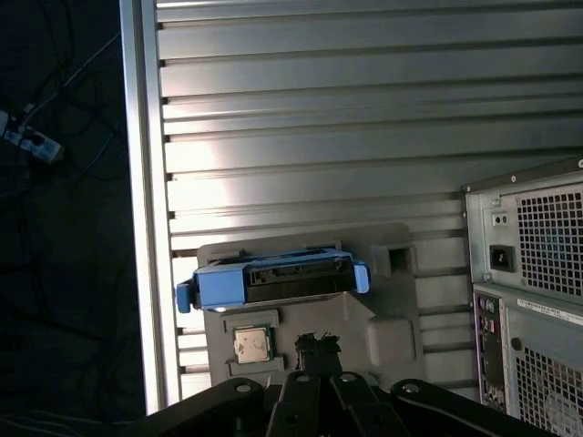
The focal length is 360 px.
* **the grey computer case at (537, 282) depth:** 292 mm.
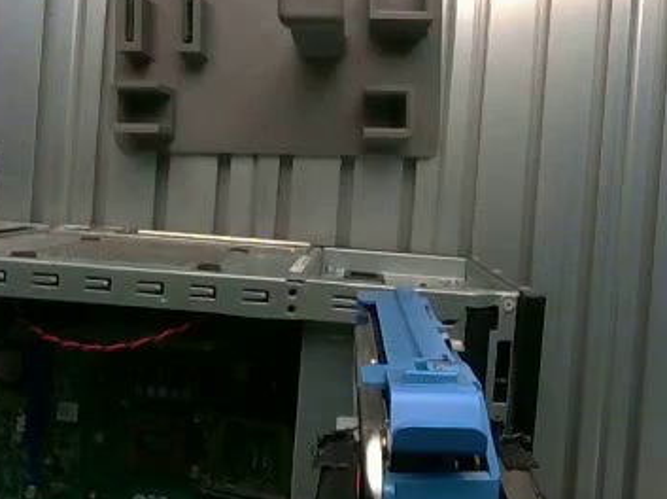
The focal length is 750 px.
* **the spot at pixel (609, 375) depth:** 485 mm.
